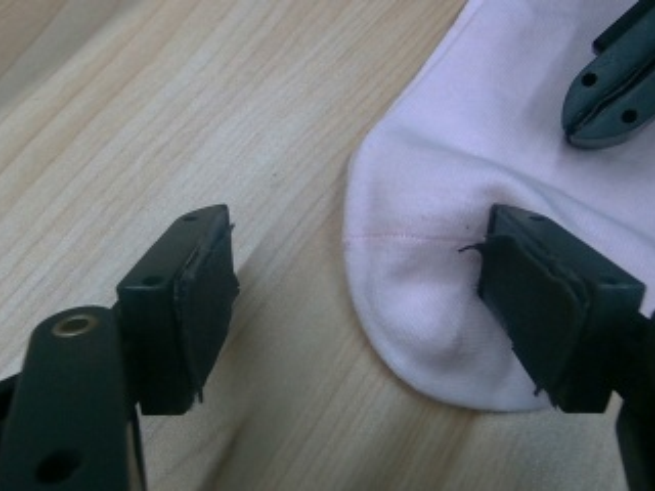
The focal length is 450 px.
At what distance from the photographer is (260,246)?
11.1 cm

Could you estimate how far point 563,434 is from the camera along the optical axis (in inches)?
3.74

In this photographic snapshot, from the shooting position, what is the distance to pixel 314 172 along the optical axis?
120mm

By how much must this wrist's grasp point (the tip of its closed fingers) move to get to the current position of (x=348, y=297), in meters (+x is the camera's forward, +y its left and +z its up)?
(-0.006, 0.005, -0.010)

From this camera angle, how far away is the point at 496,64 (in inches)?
4.61

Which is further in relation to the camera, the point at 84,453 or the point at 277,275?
the point at 277,275

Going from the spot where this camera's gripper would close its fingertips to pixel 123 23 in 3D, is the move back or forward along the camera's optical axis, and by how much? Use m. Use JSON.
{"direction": "forward", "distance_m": 0.028}

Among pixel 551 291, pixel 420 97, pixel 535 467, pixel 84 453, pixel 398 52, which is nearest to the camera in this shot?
pixel 84 453

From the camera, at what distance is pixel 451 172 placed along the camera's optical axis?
0.095 m

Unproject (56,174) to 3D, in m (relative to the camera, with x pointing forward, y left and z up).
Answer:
(0.117, 0.072, 0.019)

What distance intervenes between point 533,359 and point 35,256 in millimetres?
112

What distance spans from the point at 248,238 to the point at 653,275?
0.298 ft

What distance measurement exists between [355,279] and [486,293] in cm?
2.8

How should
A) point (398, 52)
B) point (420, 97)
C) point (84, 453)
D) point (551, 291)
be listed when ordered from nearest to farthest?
point (84, 453) < point (551, 291) < point (420, 97) < point (398, 52)

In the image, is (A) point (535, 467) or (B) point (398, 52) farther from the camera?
(B) point (398, 52)

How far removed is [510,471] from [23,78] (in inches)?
6.47

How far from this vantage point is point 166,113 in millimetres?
126

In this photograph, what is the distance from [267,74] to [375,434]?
0.104 metres

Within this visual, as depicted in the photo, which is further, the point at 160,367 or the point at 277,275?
the point at 277,275

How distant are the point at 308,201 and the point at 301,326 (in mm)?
33

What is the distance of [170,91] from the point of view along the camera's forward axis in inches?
5.11

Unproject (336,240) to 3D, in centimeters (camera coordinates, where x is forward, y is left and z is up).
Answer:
(11.2, -0.2, 0.1)

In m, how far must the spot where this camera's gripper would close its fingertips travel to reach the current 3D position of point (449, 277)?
0.025

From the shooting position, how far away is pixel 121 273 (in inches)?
4.21

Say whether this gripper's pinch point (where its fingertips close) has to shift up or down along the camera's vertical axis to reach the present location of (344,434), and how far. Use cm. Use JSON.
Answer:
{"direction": "down", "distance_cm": 3.8}

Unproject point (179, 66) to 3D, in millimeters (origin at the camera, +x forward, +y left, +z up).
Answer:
(134, 45, 54)

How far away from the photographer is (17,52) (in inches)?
5.27
